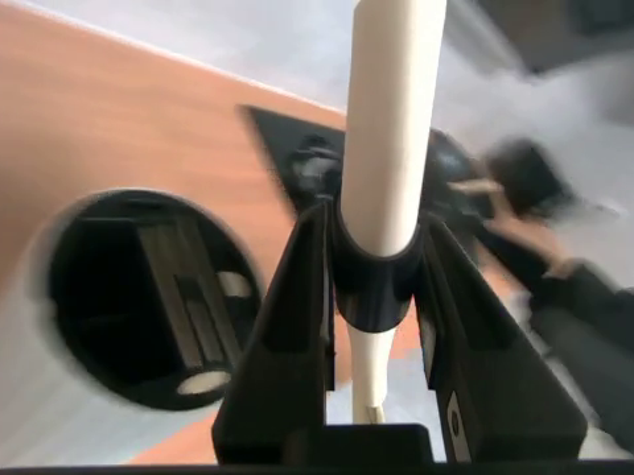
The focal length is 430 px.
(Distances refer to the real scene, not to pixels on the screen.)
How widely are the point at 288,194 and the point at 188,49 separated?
297 millimetres

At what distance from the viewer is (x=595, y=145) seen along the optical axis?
1.701m

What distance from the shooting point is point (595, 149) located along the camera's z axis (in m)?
1.703

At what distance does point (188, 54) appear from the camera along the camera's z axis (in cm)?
74.7

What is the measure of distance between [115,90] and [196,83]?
0.173 meters

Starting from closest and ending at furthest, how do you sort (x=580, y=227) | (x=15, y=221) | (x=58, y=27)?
(x=15, y=221)
(x=58, y=27)
(x=580, y=227)

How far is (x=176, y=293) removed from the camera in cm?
25.3

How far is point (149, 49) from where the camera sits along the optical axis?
68.8cm

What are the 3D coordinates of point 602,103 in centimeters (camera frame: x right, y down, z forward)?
(109.7, -51.4, 156.9)

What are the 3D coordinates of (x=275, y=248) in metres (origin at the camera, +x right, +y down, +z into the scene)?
(-0.061, 0.017, 0.650)

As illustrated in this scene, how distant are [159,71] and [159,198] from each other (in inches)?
19.26

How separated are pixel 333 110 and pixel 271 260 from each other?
1.699ft

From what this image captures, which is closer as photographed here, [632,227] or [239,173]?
[239,173]

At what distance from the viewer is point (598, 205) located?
1.716m

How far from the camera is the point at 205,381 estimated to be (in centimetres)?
23.8

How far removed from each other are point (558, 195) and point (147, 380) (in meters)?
1.753

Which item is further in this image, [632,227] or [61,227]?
[632,227]

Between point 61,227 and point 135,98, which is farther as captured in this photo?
point 135,98

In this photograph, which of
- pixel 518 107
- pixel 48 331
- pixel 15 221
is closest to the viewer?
pixel 48 331

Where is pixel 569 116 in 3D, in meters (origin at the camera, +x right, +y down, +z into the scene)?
(1.028, -0.491, 1.673)

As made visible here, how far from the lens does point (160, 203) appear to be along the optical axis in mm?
274

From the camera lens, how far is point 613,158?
1.670m
